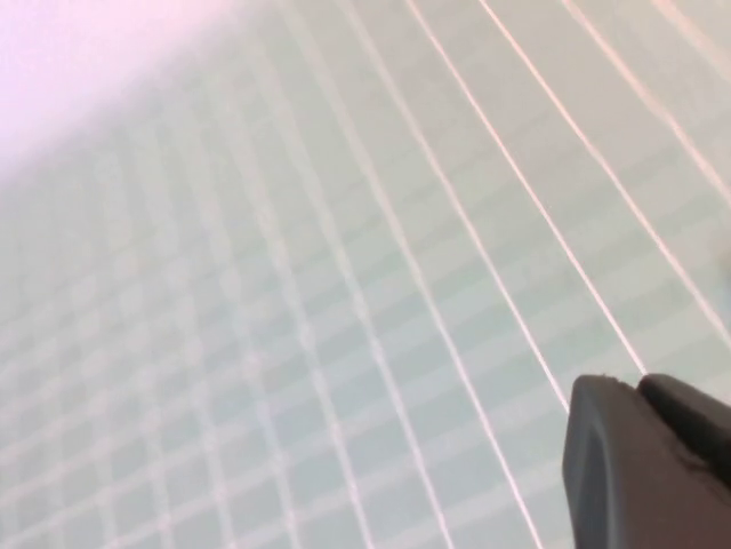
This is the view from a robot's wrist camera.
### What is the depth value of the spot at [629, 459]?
82 mm.

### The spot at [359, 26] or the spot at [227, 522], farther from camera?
The spot at [359, 26].

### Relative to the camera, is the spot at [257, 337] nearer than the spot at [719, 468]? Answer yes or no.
No.

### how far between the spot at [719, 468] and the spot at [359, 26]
613 mm.

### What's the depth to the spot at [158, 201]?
648 mm.

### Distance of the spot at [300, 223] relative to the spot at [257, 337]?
101 mm.

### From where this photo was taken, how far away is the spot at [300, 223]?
560 mm.

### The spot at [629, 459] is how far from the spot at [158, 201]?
615 mm.

